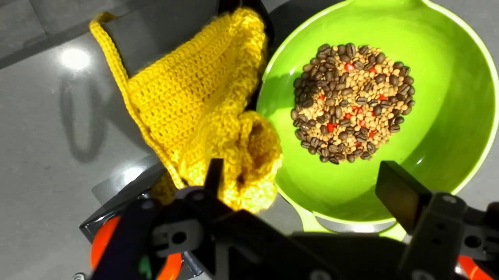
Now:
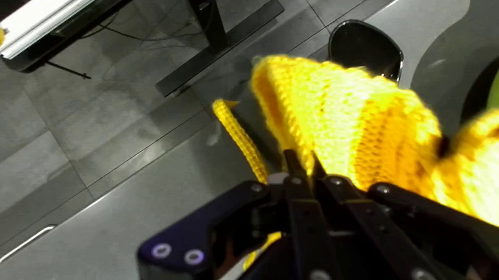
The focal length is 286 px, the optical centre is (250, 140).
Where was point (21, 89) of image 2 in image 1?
out of view
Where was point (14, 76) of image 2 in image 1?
out of view
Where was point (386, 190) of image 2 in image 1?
on the gripper
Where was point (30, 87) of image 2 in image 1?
out of view
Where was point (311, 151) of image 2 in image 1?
moved
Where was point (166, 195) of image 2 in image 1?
[37, 87]
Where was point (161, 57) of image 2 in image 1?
out of view
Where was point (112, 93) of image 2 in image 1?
out of view
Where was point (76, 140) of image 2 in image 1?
[51, 12]
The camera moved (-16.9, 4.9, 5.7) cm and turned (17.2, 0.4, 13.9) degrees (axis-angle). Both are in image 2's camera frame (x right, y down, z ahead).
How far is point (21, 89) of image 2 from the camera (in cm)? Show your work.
In image 1: out of view, so can't triangulate
Depth ~ 126.5 cm
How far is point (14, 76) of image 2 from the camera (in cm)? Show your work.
In image 1: out of view, so can't triangulate
Depth ~ 126.8 cm
